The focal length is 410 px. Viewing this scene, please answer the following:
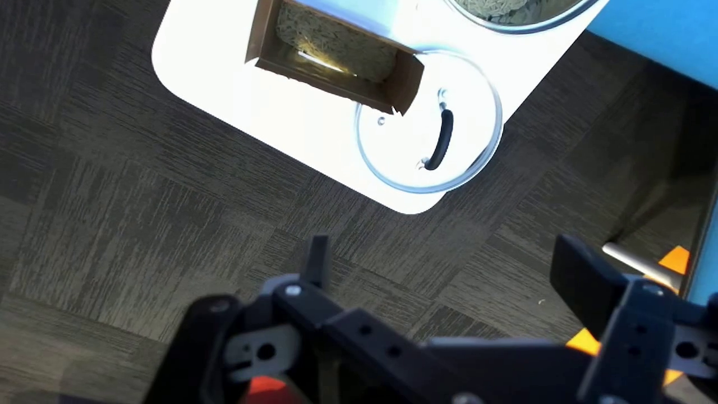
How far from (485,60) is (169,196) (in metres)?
1.01

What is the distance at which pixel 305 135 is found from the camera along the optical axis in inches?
18.56

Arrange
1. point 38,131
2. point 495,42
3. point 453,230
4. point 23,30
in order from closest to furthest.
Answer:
1. point 495,42
2. point 23,30
3. point 38,131
4. point 453,230

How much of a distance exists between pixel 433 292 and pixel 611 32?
1.03 meters

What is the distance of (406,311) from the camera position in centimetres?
151.2

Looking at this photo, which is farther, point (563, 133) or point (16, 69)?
point (563, 133)

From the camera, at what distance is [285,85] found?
0.44 m

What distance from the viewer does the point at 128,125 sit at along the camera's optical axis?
1070 mm

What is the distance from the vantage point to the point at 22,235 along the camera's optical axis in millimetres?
1191

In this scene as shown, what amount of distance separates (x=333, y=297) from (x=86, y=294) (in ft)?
2.60

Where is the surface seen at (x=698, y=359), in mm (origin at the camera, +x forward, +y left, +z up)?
(113, -92, -43)

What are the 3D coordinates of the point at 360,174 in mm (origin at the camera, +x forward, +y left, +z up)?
(503, 2, 34)

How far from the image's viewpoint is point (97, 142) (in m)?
1.08

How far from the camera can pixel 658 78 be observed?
3.668 feet

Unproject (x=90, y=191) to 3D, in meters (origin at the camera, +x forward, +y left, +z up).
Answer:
(1.148, 0.758, 0.030)

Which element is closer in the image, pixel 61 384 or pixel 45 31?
pixel 45 31

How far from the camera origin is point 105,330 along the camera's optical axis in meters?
1.40

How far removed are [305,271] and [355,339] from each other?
0.04 metres

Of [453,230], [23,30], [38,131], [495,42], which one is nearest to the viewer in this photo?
[495,42]

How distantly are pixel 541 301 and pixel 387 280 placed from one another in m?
0.61

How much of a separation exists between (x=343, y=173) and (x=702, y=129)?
1254mm

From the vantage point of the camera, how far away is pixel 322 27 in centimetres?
37.9

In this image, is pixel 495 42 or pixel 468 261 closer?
pixel 495 42
